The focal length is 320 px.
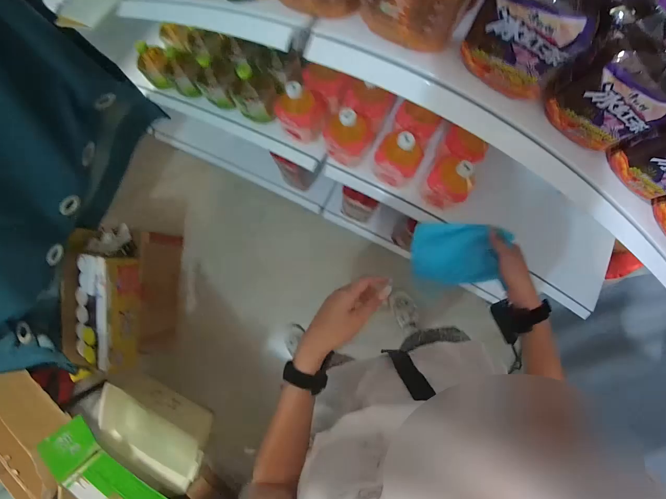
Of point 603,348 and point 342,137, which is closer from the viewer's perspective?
point 342,137

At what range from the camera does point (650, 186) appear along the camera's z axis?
0.233 meters

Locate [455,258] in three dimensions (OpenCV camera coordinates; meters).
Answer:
(0.191, 0.013, 0.475)

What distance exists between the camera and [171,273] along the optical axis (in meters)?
1.257

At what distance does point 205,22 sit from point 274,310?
3.788 ft

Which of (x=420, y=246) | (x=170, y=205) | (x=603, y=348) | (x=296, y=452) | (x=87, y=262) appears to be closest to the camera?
(x=296, y=452)

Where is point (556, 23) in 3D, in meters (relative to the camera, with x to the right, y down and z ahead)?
(0.168, -0.183, 0.157)

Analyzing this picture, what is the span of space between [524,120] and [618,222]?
0.187 meters

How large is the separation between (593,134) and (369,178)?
1.792 ft

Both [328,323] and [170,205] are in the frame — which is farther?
[170,205]

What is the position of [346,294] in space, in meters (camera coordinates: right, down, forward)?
(0.018, 0.061, 0.430)

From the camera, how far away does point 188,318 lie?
136.7 cm

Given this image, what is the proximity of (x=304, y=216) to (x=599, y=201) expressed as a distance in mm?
1027

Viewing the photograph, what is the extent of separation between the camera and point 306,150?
759 mm

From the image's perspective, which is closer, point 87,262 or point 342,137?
point 342,137

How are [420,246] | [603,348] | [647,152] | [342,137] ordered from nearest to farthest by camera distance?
[647,152] < [420,246] < [342,137] < [603,348]

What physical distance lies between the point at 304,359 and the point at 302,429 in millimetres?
97

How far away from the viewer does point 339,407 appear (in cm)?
43.7

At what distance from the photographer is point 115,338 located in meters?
0.874

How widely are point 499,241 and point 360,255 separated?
2.792ft

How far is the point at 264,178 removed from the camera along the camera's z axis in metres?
1.197

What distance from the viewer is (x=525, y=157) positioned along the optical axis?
29.8cm

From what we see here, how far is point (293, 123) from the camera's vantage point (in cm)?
65.1
